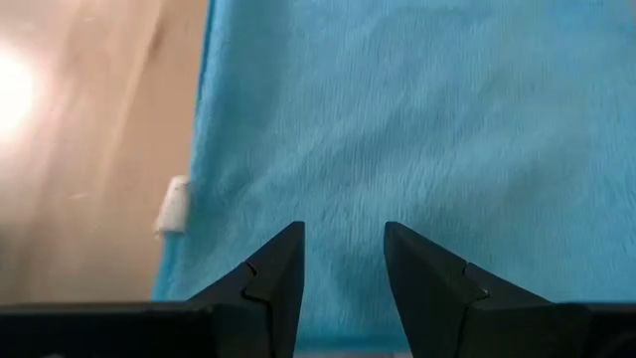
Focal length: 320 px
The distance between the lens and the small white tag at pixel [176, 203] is 13.9 centimetres.
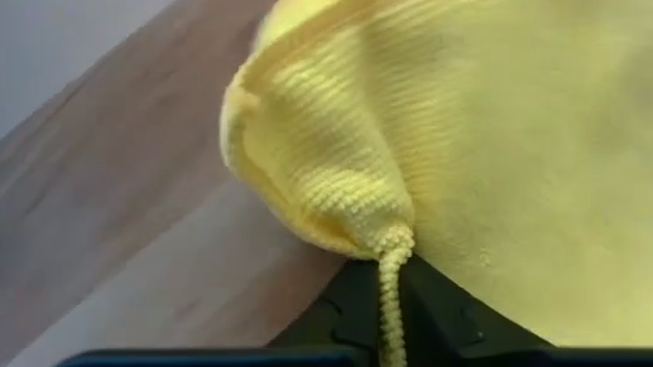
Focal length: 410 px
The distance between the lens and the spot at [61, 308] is 10.7 centimetres.
